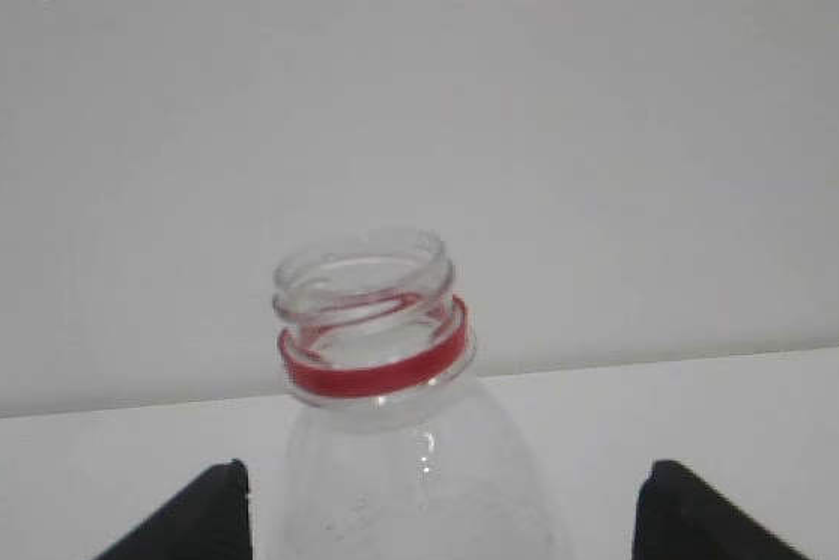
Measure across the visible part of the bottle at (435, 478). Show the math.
True span ≈ 14.5 cm
Edges: (281, 487), (537, 473)
Span in the image = √((537 − 281)² + (487 − 473)²) = 256 px
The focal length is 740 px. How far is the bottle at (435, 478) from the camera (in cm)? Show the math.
Depth = focal length × true span / span in the image = 740 × 14.5 / 256 = 41.9 cm
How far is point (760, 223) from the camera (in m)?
0.459
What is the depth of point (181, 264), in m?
0.485
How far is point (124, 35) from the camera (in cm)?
41.6
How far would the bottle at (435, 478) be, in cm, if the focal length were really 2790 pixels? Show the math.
Depth = focal length × true span / span in the image = 2790 × 14.5 / 256 = 158.0 cm
